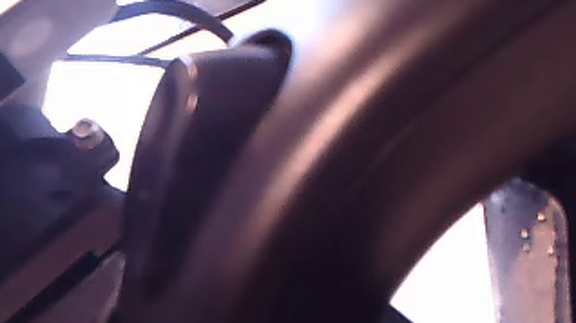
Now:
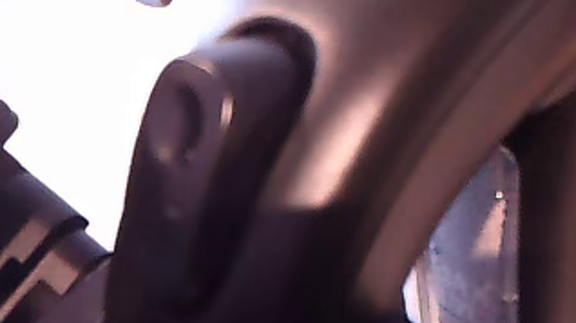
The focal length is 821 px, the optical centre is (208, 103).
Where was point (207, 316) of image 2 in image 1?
moved
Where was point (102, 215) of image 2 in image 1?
out of view
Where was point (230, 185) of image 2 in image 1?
moved
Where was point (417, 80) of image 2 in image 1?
moved
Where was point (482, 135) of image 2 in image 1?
moved
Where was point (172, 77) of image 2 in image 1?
moved
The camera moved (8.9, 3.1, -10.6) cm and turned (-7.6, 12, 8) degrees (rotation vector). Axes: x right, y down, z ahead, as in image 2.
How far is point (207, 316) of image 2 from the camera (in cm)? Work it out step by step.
In image 1: it moved, so can't triangulate
Depth ~ 8.1 cm
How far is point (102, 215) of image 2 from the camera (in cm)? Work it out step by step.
In image 1: out of view, so can't triangulate
Depth ~ 42.3 cm
